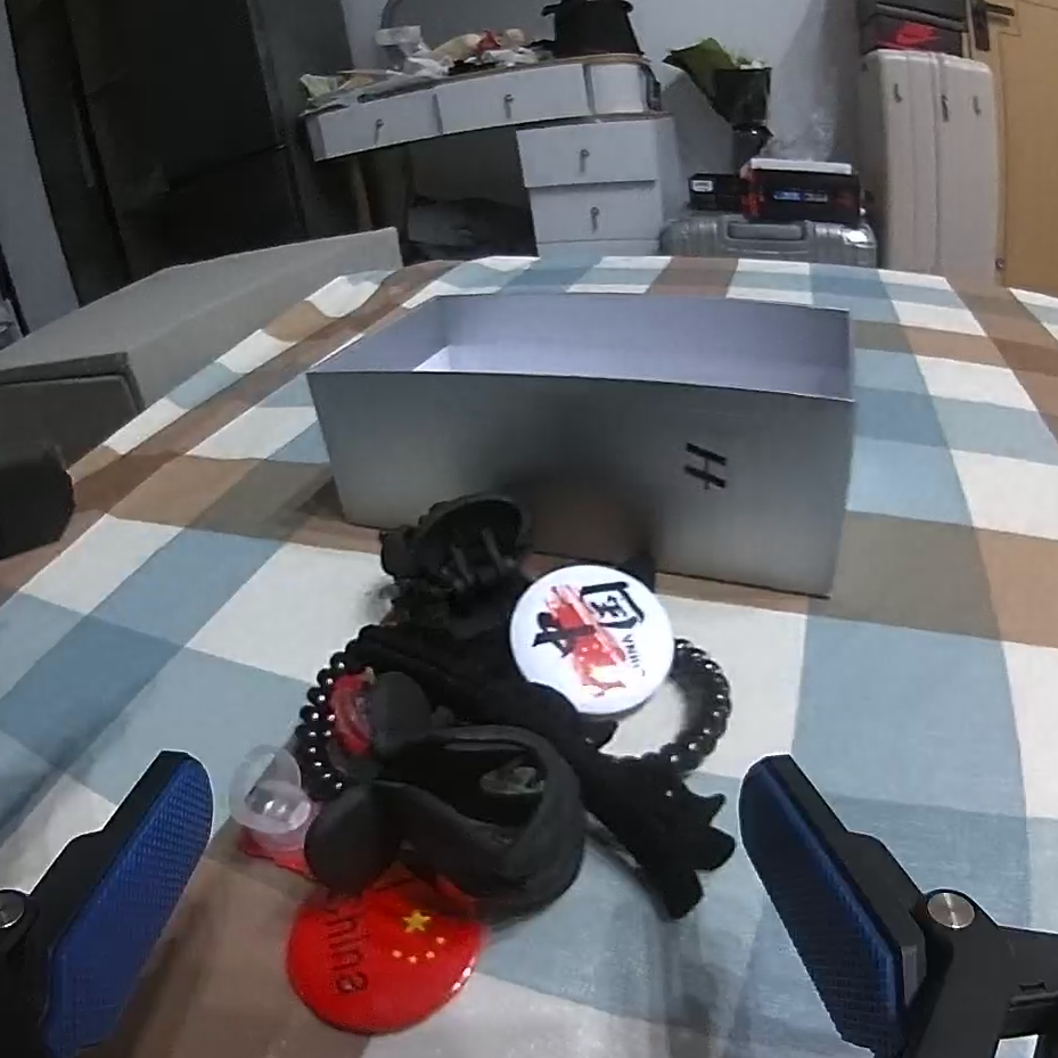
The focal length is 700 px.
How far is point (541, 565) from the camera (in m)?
0.235
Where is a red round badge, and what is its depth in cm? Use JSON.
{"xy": [387, 957], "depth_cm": 12.2}
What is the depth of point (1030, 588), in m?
0.180
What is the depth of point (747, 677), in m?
0.178
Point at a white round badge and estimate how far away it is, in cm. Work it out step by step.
Location: (587, 644)
Endpoints: (524, 591), (665, 683)
Apparent size = √((665 − 524)² + (683 − 591)²) = 168 px
Actual size ≈ 4.4 cm
Distance from the camera = focal length × actual size / apparent size = 700 × 4.4 / 168 = 18.3 cm
